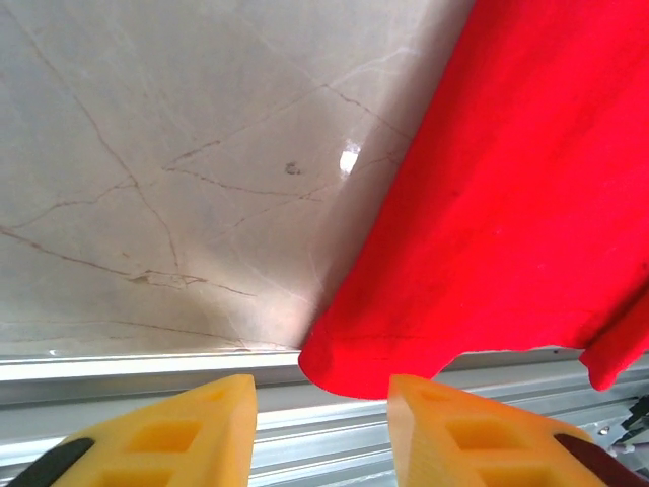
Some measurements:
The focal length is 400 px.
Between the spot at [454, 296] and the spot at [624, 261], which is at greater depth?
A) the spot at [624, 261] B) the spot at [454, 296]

A)

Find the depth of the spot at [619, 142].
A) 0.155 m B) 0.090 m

B)

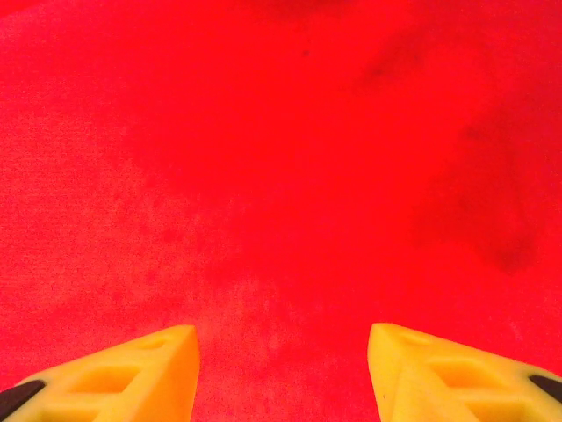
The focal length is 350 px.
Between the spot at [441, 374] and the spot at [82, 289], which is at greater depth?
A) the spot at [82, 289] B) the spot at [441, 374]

A)

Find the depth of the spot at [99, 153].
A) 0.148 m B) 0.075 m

A)

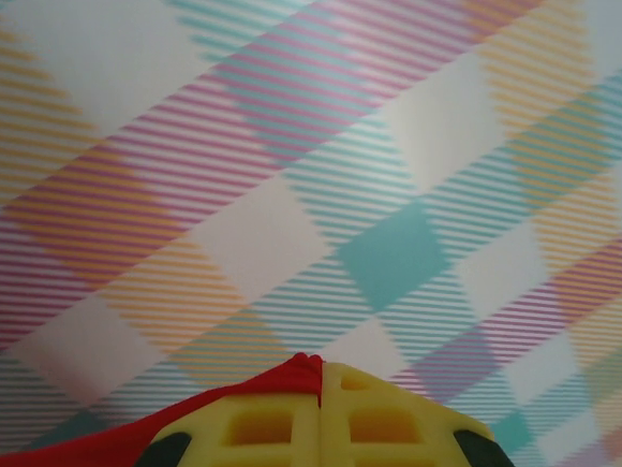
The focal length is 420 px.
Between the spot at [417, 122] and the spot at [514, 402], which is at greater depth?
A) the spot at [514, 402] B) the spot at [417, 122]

A)

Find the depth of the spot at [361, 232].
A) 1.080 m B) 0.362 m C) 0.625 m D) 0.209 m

B)

